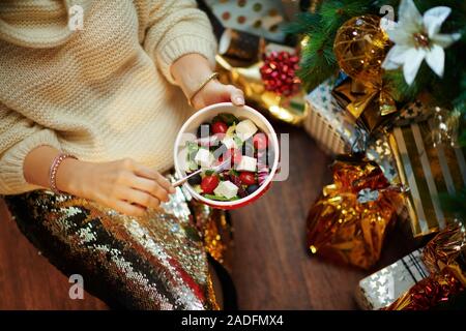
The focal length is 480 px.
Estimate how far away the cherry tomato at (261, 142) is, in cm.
89.1
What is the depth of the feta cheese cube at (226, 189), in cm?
86.4
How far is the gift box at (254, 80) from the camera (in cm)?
140.9
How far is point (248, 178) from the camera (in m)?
0.868
